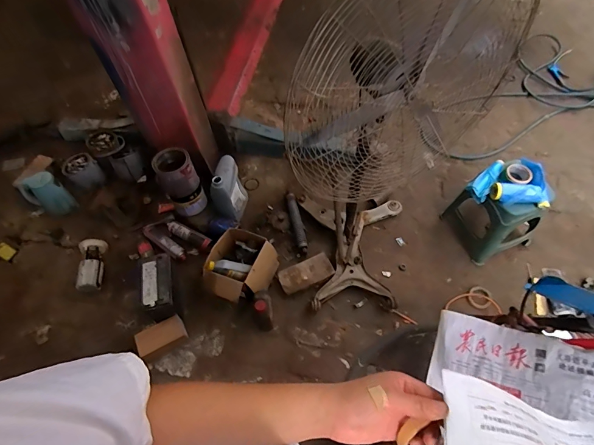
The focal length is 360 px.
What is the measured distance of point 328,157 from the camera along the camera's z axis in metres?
1.056

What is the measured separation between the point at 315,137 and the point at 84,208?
4.642 ft

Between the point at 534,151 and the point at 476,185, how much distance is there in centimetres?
80.3

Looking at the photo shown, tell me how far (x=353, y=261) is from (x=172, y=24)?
1.225 m

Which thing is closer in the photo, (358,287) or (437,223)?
(358,287)

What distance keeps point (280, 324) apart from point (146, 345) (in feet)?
1.759

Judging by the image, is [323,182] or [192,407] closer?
[192,407]

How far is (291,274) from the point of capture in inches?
62.16

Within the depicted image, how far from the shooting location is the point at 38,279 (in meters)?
1.709

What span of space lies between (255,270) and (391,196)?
78.1 centimetres

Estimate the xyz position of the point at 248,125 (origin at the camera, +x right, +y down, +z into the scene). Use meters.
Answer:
(-0.263, -0.528, 1.962)

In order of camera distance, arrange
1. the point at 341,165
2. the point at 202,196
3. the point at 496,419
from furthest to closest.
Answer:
the point at 202,196
the point at 341,165
the point at 496,419

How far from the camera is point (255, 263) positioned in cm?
151.6

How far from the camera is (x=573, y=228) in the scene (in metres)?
1.695

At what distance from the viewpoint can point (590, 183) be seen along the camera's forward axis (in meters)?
1.801

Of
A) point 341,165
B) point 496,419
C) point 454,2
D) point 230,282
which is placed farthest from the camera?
point 230,282

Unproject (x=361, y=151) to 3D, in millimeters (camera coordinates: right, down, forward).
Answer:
(195, -217, 1094)

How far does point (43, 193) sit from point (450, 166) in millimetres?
2109

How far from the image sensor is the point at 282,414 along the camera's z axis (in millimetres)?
382

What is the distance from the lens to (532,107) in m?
2.080

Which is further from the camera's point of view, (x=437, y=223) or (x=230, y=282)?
(x=437, y=223)

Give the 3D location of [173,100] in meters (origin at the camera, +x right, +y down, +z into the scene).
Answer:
(-0.514, -0.509, 1.497)

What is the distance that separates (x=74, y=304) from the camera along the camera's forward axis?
65.61 inches
